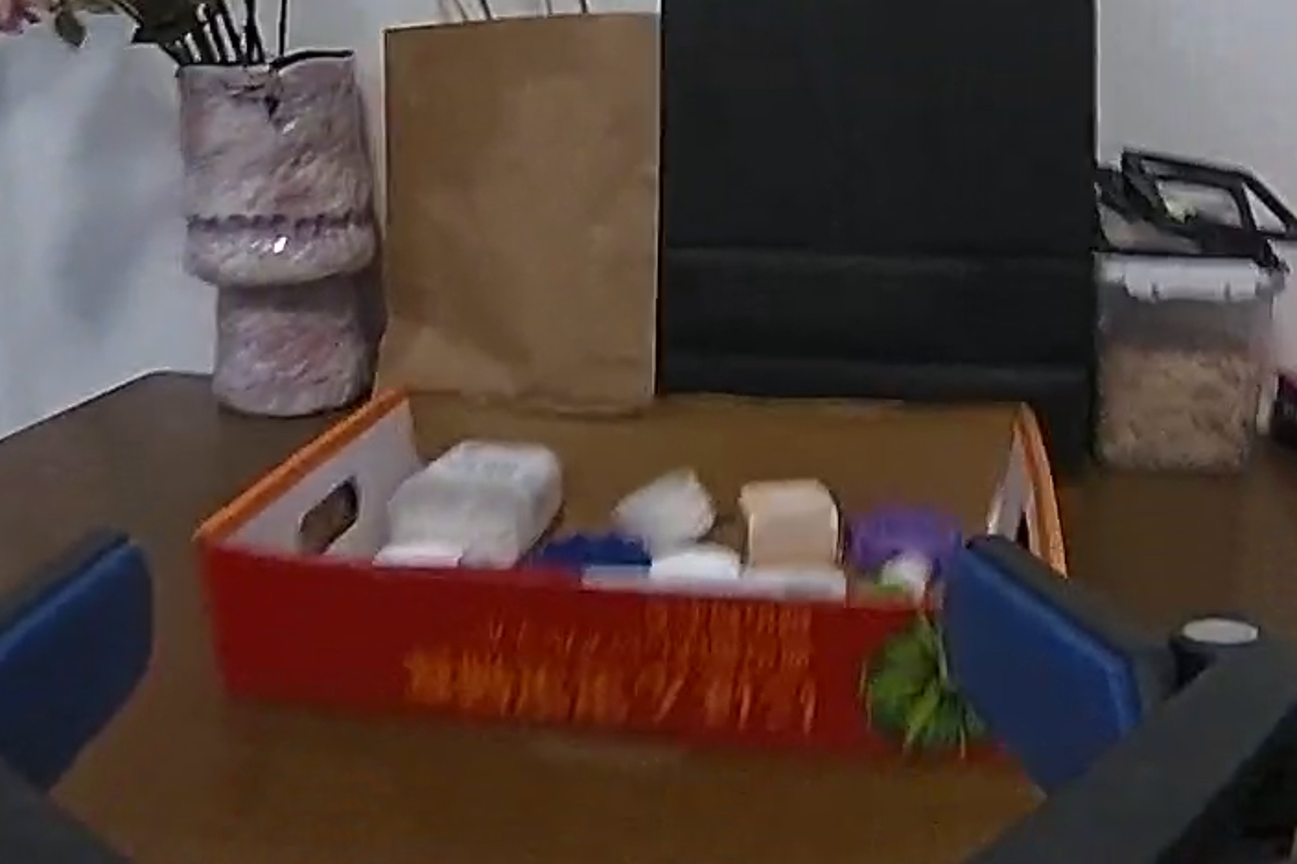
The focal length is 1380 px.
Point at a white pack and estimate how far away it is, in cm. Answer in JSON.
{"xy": [487, 494], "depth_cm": 65.3}
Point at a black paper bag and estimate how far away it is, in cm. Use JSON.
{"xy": [874, 153], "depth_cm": 75.5}
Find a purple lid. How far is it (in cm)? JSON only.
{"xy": [901, 535], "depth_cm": 62.1}
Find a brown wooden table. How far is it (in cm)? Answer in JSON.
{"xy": [551, 835], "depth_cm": 43.0}
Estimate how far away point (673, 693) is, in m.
0.47
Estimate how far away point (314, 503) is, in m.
0.61
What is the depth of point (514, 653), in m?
0.49
